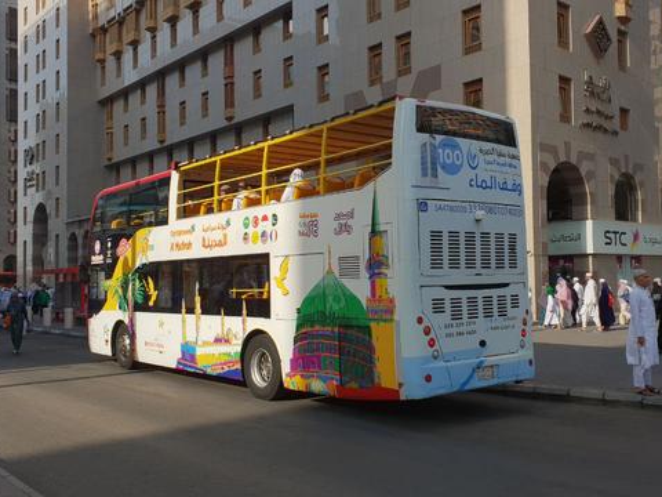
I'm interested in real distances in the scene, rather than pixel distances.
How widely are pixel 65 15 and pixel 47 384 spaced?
52.8 metres

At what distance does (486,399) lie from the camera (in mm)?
11132

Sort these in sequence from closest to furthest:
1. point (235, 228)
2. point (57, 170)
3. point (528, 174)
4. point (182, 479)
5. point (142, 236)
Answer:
point (182, 479)
point (235, 228)
point (142, 236)
point (528, 174)
point (57, 170)

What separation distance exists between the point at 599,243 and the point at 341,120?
21178mm

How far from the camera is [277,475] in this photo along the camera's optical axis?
663 cm

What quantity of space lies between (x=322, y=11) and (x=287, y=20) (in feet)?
12.3

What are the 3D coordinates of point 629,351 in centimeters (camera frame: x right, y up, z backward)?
(430, -148, -1029)

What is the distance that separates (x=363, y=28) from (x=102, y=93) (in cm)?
3252

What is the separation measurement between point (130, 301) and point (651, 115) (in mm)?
27192

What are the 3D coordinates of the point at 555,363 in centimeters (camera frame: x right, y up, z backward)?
(444, -228, -1418)

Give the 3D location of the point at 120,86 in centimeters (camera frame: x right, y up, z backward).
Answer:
(-1581, 1218, -5444)

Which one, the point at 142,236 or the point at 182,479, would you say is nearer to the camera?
the point at 182,479

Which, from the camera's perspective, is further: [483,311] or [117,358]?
[117,358]

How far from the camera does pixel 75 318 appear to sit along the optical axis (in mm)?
35724

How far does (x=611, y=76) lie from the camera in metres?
30.4

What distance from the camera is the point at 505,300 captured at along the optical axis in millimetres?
9742

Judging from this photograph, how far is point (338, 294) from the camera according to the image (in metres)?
9.47

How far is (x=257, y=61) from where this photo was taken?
1574 inches

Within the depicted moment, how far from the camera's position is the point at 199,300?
12.3 metres

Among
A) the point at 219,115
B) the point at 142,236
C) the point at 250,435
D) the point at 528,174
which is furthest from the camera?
the point at 219,115

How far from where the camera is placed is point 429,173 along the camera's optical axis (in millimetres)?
8871

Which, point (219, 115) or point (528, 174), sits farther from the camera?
point (219, 115)

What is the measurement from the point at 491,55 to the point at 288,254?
1943cm
